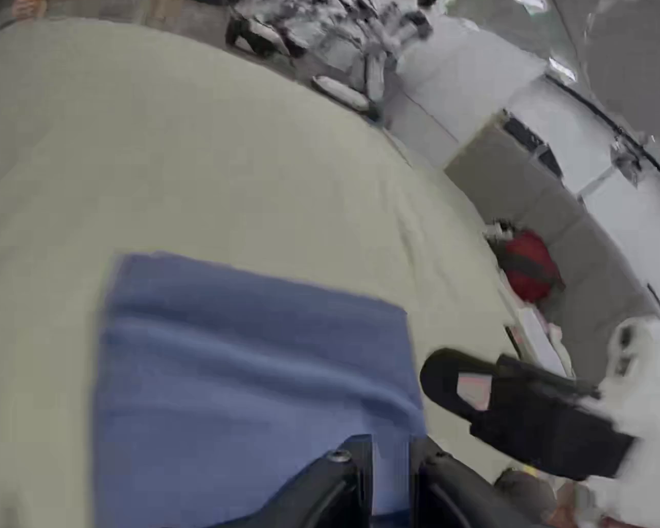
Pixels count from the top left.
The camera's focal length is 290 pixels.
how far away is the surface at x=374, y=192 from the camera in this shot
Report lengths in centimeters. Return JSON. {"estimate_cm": 55.3}
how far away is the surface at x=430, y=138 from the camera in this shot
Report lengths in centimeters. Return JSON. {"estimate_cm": 280.9}
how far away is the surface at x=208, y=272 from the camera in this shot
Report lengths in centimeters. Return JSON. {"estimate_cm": 21.9}
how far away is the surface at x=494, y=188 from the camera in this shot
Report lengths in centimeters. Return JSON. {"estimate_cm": 103.6}
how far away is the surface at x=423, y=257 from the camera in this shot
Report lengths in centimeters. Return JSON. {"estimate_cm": 48.7}
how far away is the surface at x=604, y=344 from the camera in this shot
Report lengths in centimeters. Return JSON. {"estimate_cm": 56.8}
